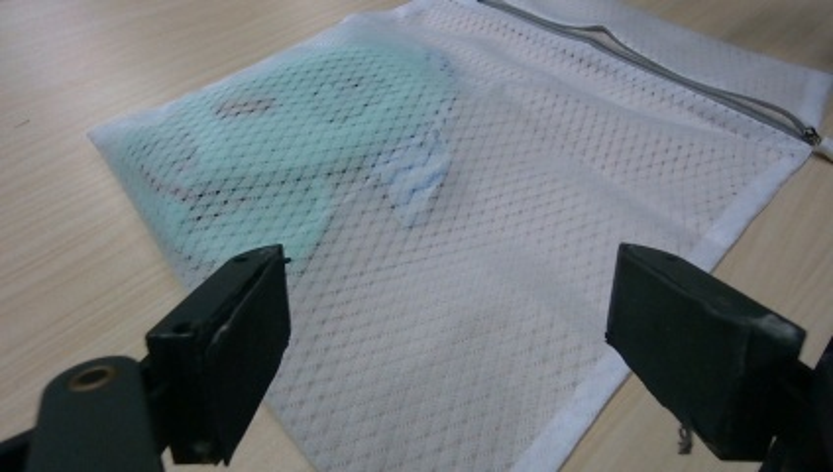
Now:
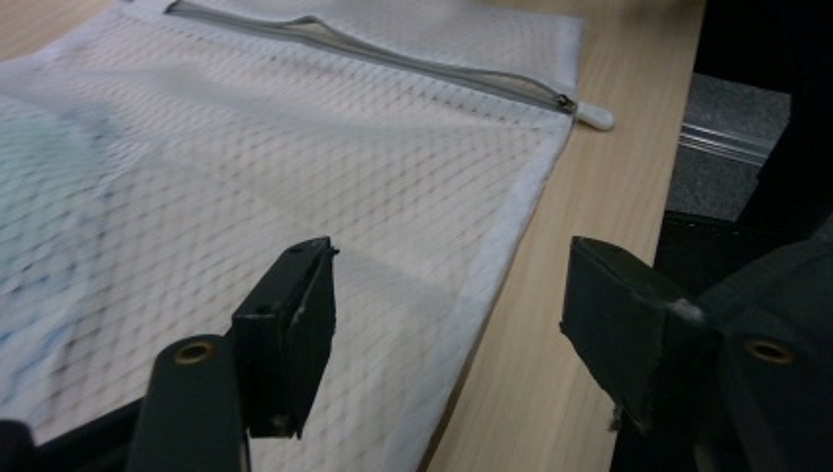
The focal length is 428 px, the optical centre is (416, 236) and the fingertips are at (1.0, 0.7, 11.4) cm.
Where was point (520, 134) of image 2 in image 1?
[763, 149]
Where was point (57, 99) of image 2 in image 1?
[415, 42]
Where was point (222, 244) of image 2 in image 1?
[533, 158]
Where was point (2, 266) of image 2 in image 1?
[399, 130]
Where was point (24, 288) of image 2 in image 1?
[409, 146]
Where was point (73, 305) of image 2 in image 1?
[444, 163]
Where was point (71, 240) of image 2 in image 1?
[438, 128]
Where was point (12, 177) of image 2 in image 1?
[407, 81]
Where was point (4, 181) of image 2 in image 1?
[403, 82]
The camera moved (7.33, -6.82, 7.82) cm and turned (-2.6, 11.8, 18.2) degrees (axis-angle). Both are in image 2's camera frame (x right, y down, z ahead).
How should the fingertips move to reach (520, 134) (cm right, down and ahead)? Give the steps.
Match in image 1: (763, 149)
Lens distortion: small
Without the rotation = (763, 149) rotated by (2.6, -11.8, -18.2) degrees = (601, 60)
Shift in x = 601 − 520 = 81 px
Pixels from centre = 601 − 416 = 185 px
Depth = (focal length × move right − pixels from centre × move ahead) ÷ shift = (428 × 7.33 − 185 × 7.82) ÷ 81 = (3137.24 − 1446.7) ÷ 81 = 1690.54 ÷ 81 = 20.9 cm
Right of the camera = (x − centre x) × depth ÷ focal length = (520 − 416) × 20.9 ÷ 428 = 5.1 cm
Down from the camera = (y − centre y) × depth ÷ focal length = (134 − 236) × 20.9 ÷ 428 = -5.0 cm
From the fingertips = (right, down, depth) − fingertips = (5.1, -5.0, 20.9) − (1.0, 0.7, 11.4) = (4.1, -5.7, 9.5) cm
Between the fingers? no
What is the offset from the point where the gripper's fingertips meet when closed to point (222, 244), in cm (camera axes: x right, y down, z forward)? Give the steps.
Match in image 1: (533, 158)
Lens distortion: small
Without the rotation = (533, 158) rotated by (2.6, -11.8, -18.2) degrees = (412, 122)
Shift in x = 412 − 222 = 190 px
Pixels from centre = 412 − 416 = -4 px
Depth = (focal length × move right − pixels from centre × move ahead) ÷ shift = (428 × 7.33 − (-4) × 7.82) ÷ 190 = (3137.24 − (-31.28)) ÷ 190 = 3168.52 ÷ 190 = 16.7 cm
Right of the camera = (x − centre x) × depth ÷ focal length = (222 − 416) × 16.7 ÷ 428 = -7.6 cm
Down from the camera = (y − centre y) × depth ÷ focal length = (244 − 236) × 16.7 ÷ 428 = 0.3 cm
From the fingertips = (right, down, depth) − fingertips = (-7.6, 0.3, 16.7) − (1.0, 0.7, 11.4) = (-8.6, -0.4, 5.3) cm
Between the fingers? no
